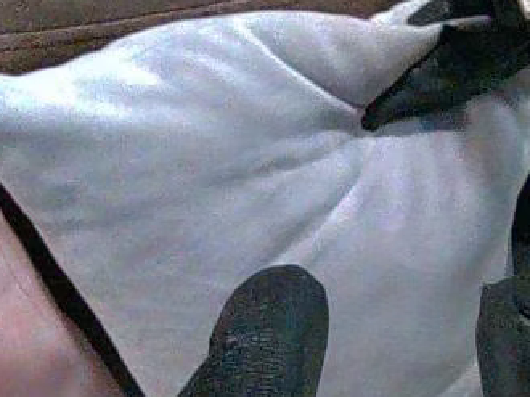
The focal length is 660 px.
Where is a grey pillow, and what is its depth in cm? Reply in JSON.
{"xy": [193, 155], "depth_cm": 24.1}
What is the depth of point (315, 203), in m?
0.263
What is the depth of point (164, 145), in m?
0.238
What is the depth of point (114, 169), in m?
0.238
